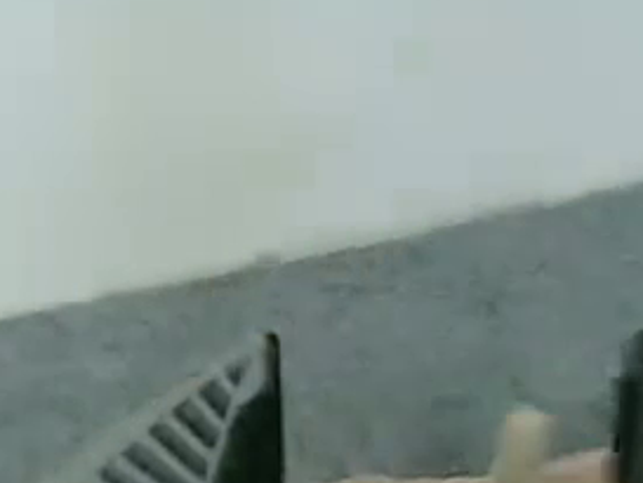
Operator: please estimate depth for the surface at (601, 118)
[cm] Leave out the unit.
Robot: 47.4
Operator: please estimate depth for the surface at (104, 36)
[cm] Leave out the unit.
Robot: 36.5
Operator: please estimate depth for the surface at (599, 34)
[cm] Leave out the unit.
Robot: 44.0
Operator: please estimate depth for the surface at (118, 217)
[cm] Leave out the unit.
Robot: 42.1
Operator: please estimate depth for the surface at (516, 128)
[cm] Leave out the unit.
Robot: 46.0
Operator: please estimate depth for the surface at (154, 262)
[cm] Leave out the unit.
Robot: 44.0
